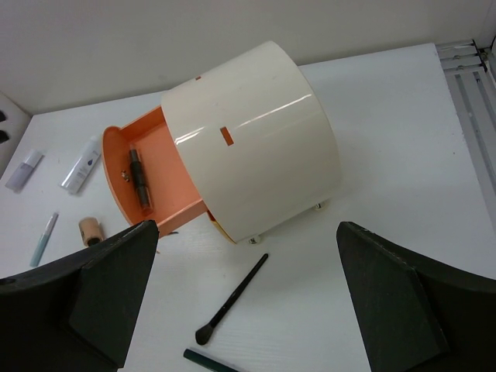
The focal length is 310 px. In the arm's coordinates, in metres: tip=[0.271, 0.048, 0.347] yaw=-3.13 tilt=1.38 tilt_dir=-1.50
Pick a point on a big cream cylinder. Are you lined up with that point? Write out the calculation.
Big cream cylinder: pixel (249, 125)
Spot straight below the gripper: (317, 314)
Error right in the image ≈ -0.032 m
Error up in the image ≈ 0.165 m
Image right, in the arm's axes = (cos(yaw), sin(yaw)) = (cos(-3.13), sin(-3.13)) = (-1.000, -0.012)
Image up, in the arm's axes = (-sin(yaw), cos(yaw)) = (0.012, -1.000)
Move = error right · image right + error up · image up = -0.032 · (-1.000, -0.012) + 0.165 · (0.012, -1.000) = (0.034, -0.165) m
Target = tip + move = (0.271, 0.048) + (0.034, -0.165) = (0.305, -0.117) m
Distance to move = √(0.034² + (-0.165)²) = 0.168 m
Lined up (within 0.02 m)? 0.168 ≥ 0.02, so no
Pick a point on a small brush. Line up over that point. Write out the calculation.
Small brush: pixel (204, 333)
Spot straight below the gripper: (317, 314)
Error right in the image ≈ -0.172 m
Error up in the image ≈ -0.024 m
Image right, in the arm's axes = (cos(yaw), sin(yaw)) = (cos(-3.13), sin(-3.13)) = (-1.000, -0.012)
Image up, in the arm's axes = (-sin(yaw), cos(yaw)) = (0.012, -1.000)
Move = error right · image right + error up · image up = -0.172 · (-1.000, -0.012) + (-0.024) · (0.012, -1.000) = (0.172, 0.026) m
Target = tip + move = (0.271, 0.048) + (0.172, 0.026) = (0.443, 0.074) m
Distance to move = √(0.172² + 0.026²) = 0.174 m
Lined up before the move (within 0.02 m)? 0.174 ≥ 0.02, so no
